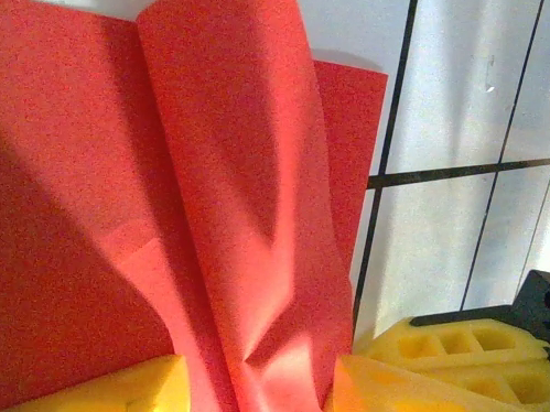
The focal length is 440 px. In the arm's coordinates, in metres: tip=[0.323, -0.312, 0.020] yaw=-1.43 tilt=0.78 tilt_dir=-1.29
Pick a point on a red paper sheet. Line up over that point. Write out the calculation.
Red paper sheet: pixel (43, 192)
Spot straight below the gripper: (250, 369)
Error right in the picture ≈ -0.034 m
Error up in the picture ≈ 0.046 m
Picture right, in the arm's axes = (cos(yaw), sin(yaw)) = (cos(-1.43), sin(-1.43)) = (0.140, -0.990)
Picture up, in the arm's axes = (-sin(yaw), cos(yaw)) = (0.990, 0.140)
Move = error right · picture right + error up · picture up = -0.034 · (0.140, -0.990) + 0.046 · (0.990, 0.140) = (0.041, 0.040) m
New position = tip + move = (0.323, -0.312) + (0.041, 0.040) = (0.364, -0.272) m
Distance to move = √(0.041² + 0.040²) = 0.057 m
Lined up already (within 0.02 m)? 0.057 ≥ 0.02, so no
